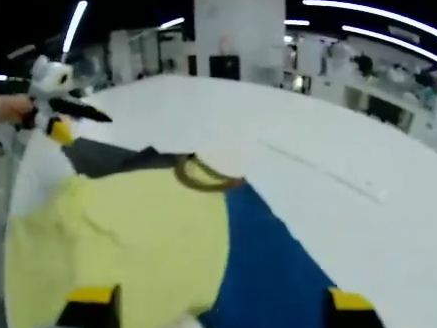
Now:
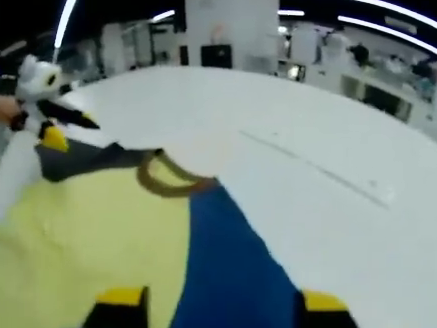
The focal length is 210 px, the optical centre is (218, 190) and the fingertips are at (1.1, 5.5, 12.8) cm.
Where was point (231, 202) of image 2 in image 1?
[258, 197]
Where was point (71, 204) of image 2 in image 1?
[112, 198]
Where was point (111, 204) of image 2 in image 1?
[155, 197]
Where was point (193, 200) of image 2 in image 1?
[227, 195]
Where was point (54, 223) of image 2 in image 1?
[95, 214]
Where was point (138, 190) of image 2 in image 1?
[177, 186]
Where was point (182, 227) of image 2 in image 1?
[221, 218]
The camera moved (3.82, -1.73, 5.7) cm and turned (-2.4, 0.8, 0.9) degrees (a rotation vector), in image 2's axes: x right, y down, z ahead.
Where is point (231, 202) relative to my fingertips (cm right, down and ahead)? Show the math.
Same point in image 1: (258, 197)
Lens distortion: small
Without the rotation = (258, 197) rotated by (2.4, -0.8, -0.9) degrees = (255, 188)
Parallax in x = 255 - 231 = 24 px
Pixels from centre = 255 - 218 = 37 px
Depth = (focal length * move right - pixels from centre * move ahead) / parallax = (210 * 3.82 - 37 * 5.7) / 24 = (802.2 - 210.9) / 24 = 591.3 / 24 = 24.6 cm
Right of the camera = (x - centre x) * depth / focal length = (231 - 218) * 24.6 / 210 = 1.5 cm
Down from the camera = (y - centre y) * depth / focal length = (202 - 190) * 24.6 / 210 = 1.4 cm
From the fingertips = (right, down, depth) - fingertips = (1.5, 1.4, 24.6) - (1.1, 5.5, 12.8) = (0.4, -4.1, 11.8) cm
Between the fingers? no
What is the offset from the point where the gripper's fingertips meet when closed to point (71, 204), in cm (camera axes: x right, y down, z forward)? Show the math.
Same point in image 1: (112, 198)
Lens distortion: too large to triangulate
Depth by eye: about 24.3 cm
Right of the camera: about -20.7 cm
Down from the camera: about 2.0 cm
From the fingertips = (right, down, depth) - fingertips = (-20.7, 2.0, 24.3) - (1.1, 5.5, 12.8) = (-21.8, -3.5, 11.5) cm
Between the fingers? no
